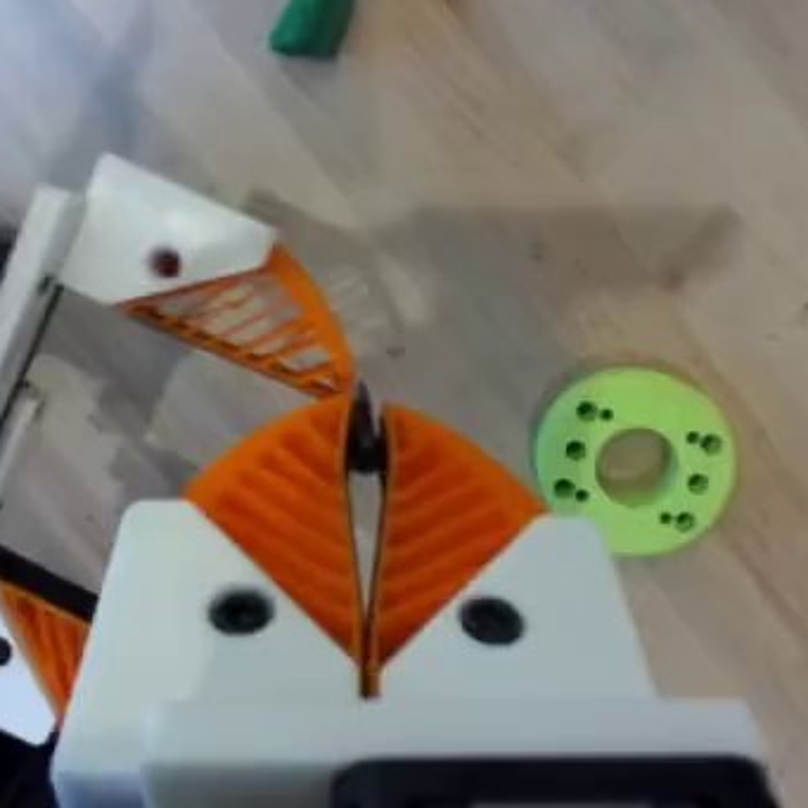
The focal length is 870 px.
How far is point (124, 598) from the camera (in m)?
0.119
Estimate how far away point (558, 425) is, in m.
0.402
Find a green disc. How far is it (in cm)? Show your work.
Pixel: (631, 439)
Edge pixels: (554, 401), (718, 514)
Span in the image = sqrt((718 - 554)^2 + (514 - 401)^2) = 199 px
Real span ≈ 9.1 cm
Depth = focal length * real span / span in the image = 870 * 9.1 / 199 = 39.8 cm
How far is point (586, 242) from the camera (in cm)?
40.4
